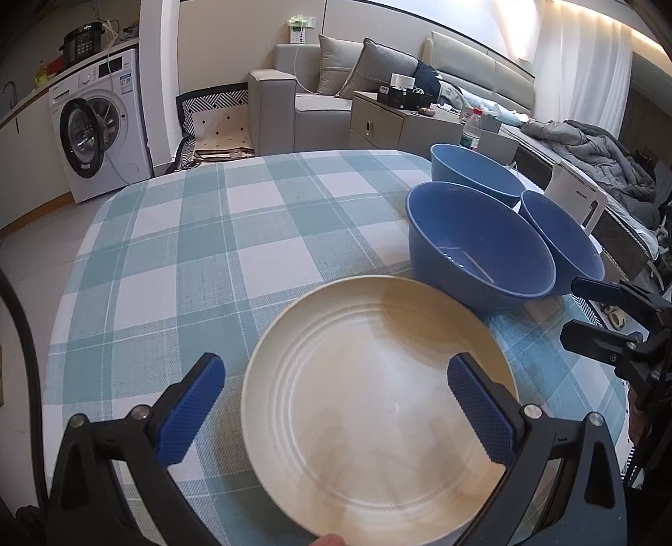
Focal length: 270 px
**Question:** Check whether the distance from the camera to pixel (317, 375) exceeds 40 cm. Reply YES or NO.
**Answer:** NO

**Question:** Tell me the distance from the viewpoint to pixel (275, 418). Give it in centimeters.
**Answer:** Roughly 15 cm.

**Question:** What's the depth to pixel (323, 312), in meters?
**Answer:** 0.20 m, roughly.

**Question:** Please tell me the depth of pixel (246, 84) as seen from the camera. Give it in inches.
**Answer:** Approximately 59 in.

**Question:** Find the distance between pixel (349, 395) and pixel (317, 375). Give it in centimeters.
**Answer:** approx 3 cm

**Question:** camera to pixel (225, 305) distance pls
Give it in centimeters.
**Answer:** Pixel (225, 305) sits about 23 cm away.

